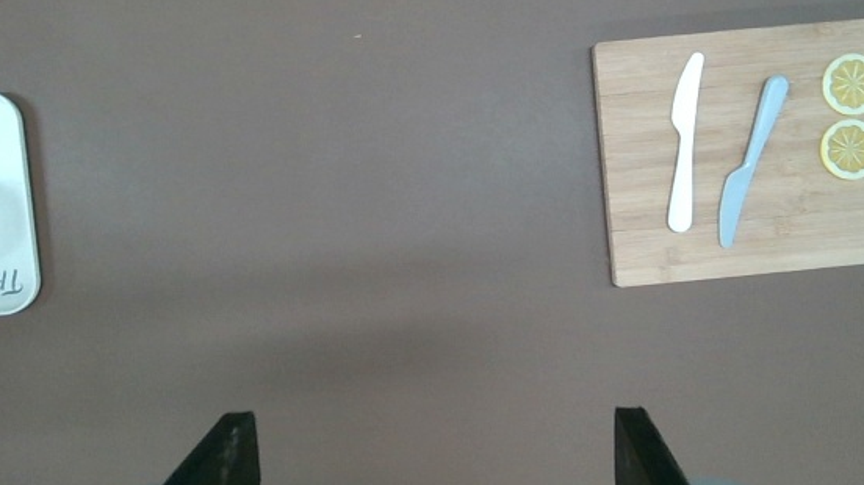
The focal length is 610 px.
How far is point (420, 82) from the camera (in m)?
0.592
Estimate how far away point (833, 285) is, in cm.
59.6
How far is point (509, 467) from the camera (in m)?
0.600
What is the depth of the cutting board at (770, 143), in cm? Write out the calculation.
Real span ≈ 23.5 cm
Opposite edges: (760, 29), (782, 271)
Apparent span = √((782 − 760)² + (271 − 29)²) = 243 px
Distance = focal length × real span ÷ apparent span = 610 × 23.5 ÷ 243 = 59.0 cm
